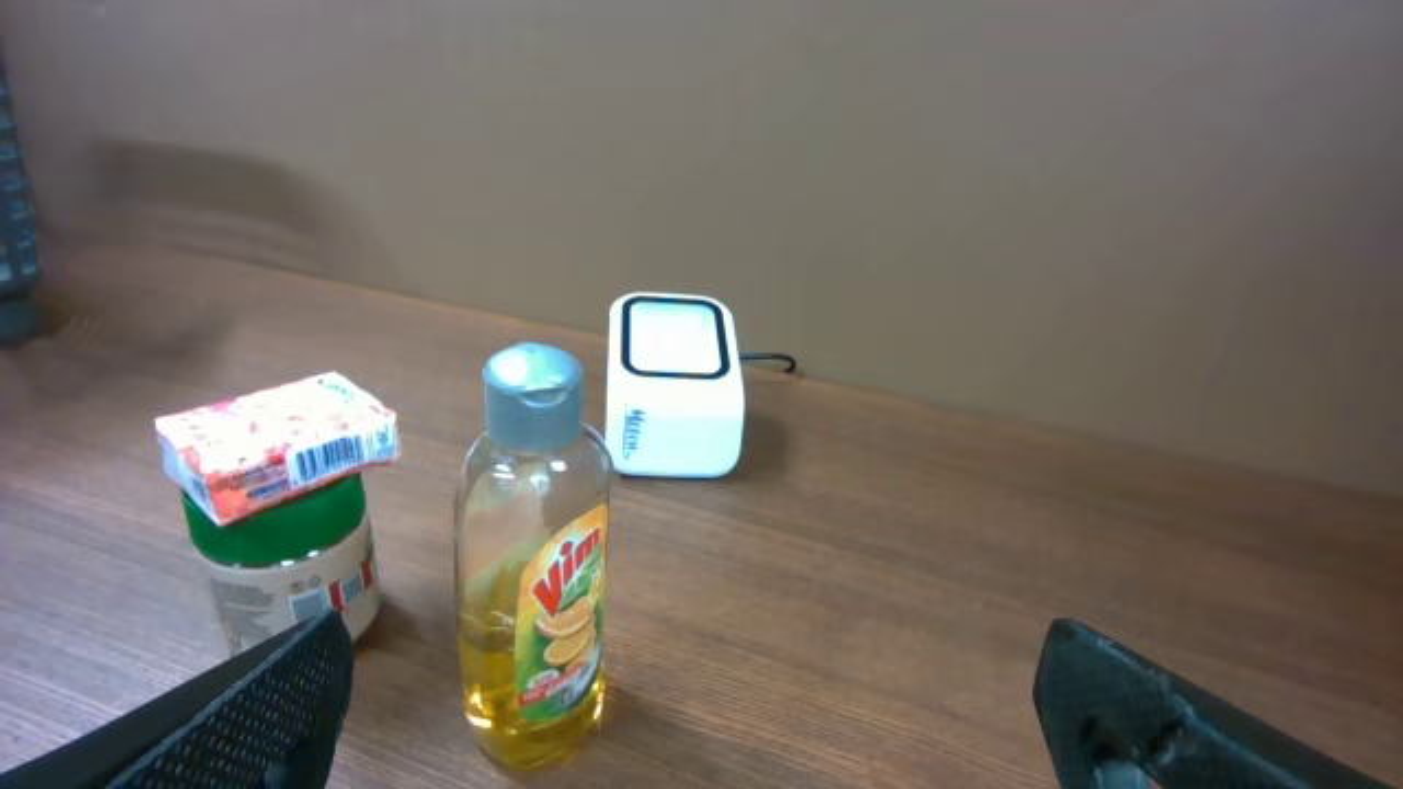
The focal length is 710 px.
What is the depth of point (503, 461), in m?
0.23
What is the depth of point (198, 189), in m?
0.77
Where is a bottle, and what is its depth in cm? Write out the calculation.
Position in the image: (533, 489)
Edges: (457, 554), (604, 558)
Span in pixels = √((604 - 457)² + (558 - 554)²) = 147 px
Physical span ≈ 5.0 cm
Distance from the camera = focal length × physical span / span in pixels = 710 × 5.0 / 147 = 24.1 cm
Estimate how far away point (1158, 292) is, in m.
0.53
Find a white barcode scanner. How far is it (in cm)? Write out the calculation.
Position in the image: (674, 424)
Edges: (608, 385), (742, 385)
Span in pixels = 742 - 608 = 134 px
Physical span ≈ 8.7 cm
Distance from the camera = focal length × physical span / span in pixels = 710 × 8.7 / 134 = 46.1 cm
